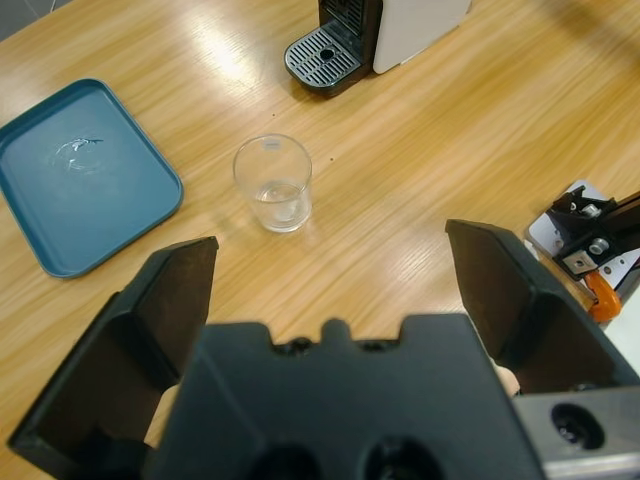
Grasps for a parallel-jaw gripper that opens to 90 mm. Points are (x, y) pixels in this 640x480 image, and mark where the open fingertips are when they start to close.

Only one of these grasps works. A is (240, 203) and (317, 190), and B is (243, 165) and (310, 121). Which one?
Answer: A

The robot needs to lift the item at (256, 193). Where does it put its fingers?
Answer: [[242, 208], [318, 191]]

